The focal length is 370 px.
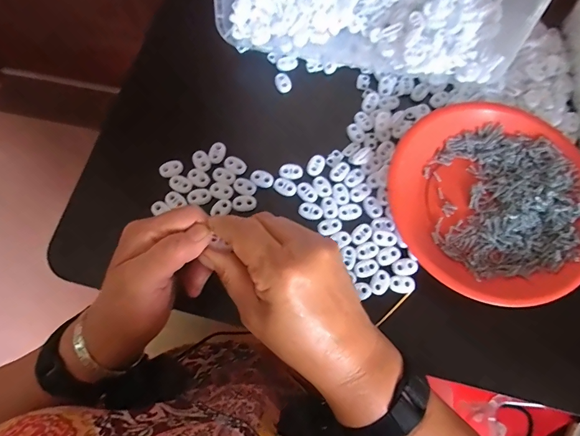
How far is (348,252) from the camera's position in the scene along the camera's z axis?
34.2 cm

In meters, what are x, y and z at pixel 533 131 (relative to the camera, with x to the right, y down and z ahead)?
(0.244, -0.087, 0.368)

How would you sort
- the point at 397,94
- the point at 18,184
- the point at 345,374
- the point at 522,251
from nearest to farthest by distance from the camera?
the point at 345,374
the point at 522,251
the point at 397,94
the point at 18,184

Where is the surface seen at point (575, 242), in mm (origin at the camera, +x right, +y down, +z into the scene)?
(257, 22, 329)

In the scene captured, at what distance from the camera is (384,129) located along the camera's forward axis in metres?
0.378

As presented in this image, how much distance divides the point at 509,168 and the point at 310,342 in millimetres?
279

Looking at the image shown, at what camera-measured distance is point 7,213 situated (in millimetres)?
1340

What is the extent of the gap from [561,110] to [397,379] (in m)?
0.332

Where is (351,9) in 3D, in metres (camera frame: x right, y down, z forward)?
(0.068, -0.230, 0.404)

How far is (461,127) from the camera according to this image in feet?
1.221

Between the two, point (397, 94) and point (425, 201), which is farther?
point (397, 94)

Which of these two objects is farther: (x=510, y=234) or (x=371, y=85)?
(x=371, y=85)

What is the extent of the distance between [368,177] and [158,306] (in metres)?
0.229

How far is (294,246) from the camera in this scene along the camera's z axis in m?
0.216

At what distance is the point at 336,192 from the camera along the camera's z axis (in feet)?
1.182

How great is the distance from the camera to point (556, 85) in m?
0.389

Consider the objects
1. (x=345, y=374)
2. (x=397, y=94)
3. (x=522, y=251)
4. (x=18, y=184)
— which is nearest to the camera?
(x=345, y=374)

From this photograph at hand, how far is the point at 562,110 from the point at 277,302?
14.62 inches

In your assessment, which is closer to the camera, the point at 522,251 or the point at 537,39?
the point at 522,251

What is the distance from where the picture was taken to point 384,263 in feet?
1.116

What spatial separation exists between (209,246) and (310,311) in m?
0.087

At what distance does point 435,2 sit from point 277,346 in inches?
14.50

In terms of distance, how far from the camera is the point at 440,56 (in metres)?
0.373
